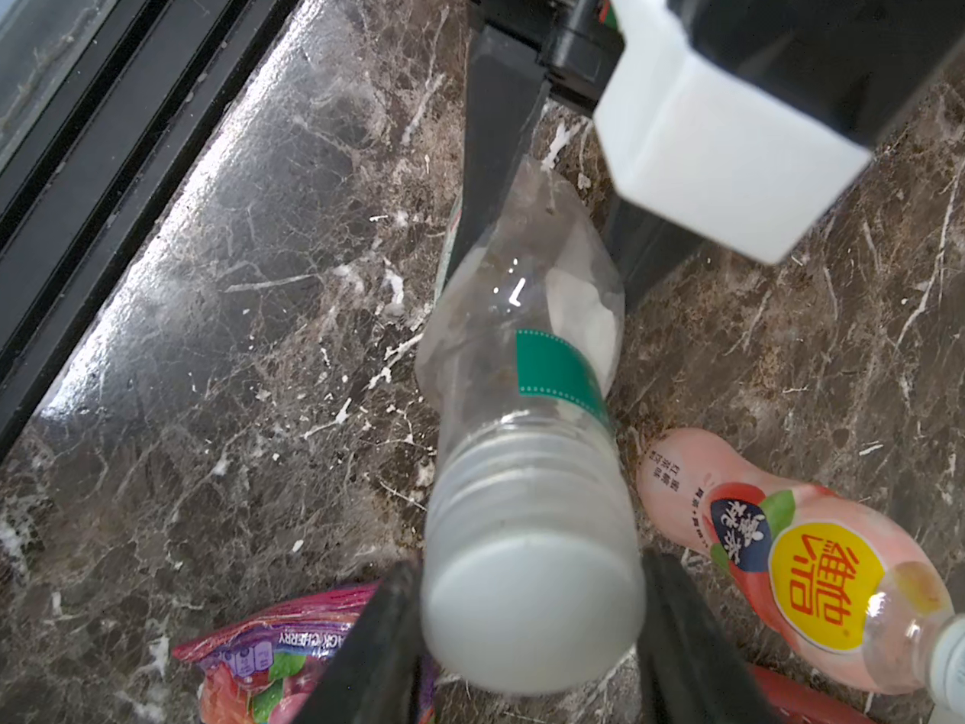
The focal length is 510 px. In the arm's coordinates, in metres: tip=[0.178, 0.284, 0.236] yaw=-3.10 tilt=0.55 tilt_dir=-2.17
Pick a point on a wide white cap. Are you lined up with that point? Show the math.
Wide white cap: at (531, 618)
Spot straight below the gripper: (538, 584)
Gap right in the picture ≈ -0.005 m
Gap up in the picture ≈ 0.000 m
Picture right, in the arm's axes = (cos(yaw), sin(yaw)) = (cos(-3.10), sin(-3.10)) = (-0.999, -0.042)
Picture up, in the arm's axes = (-sin(yaw), cos(yaw)) = (0.042, -0.999)
Move = gap right · picture right + gap up · picture up = -0.005 · (-0.999, -0.042) + 0.000 · (0.042, -0.999) = (0.005, 0.000) m
New position = tip + move = (0.178, 0.284) + (0.005, 0.000) = (0.183, 0.284) m
Distance to move = √(0.005² + 0.000²) = 0.005 m
Lined up (within 0.02 m)? 0.005 < 0.02, so yes
